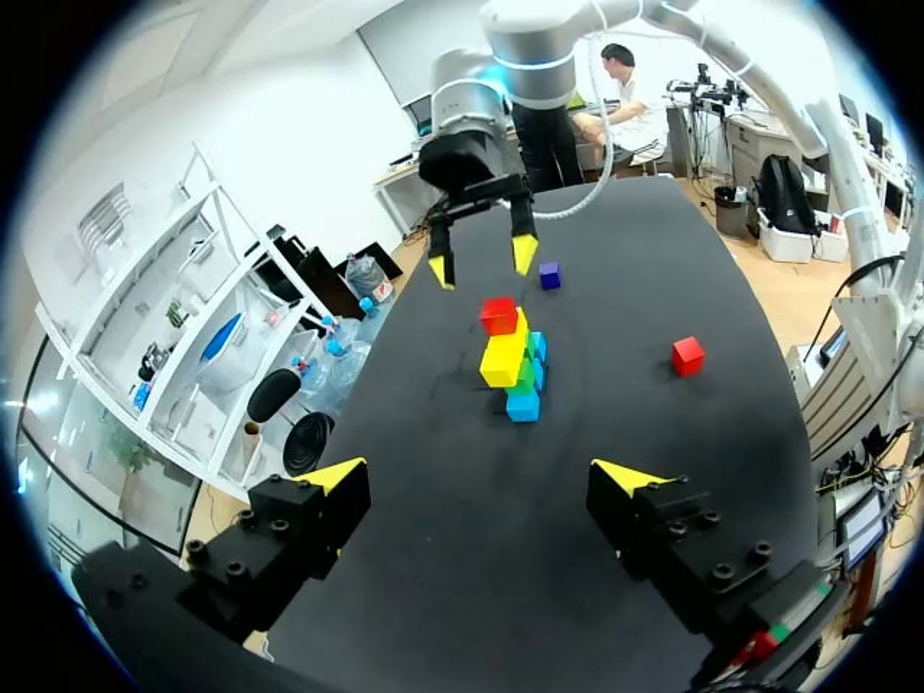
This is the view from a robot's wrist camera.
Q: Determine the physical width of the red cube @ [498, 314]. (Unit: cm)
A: 3.8 cm
